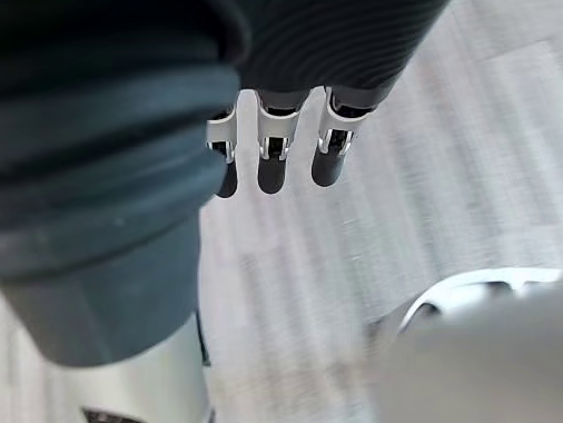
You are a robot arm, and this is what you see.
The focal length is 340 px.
Q: camera-to-spot at x=384, y=247 minus camera-to-spot at x=136, y=134?
A) 49.6 centimetres B) 81.0 centimetres
A: A
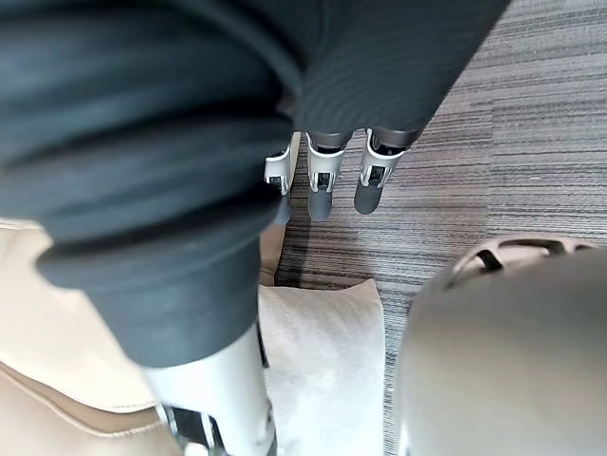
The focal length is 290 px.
Q: camera-to-spot at x=362, y=351 minus camera-to-spot at x=486, y=345?
A) 39.7 centimetres B) 19.3 centimetres
A: A
